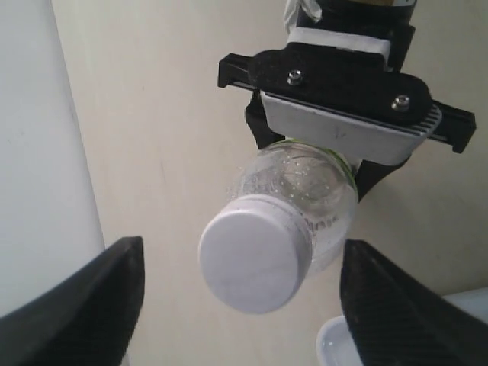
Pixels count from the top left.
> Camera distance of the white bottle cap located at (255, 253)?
13 centimetres
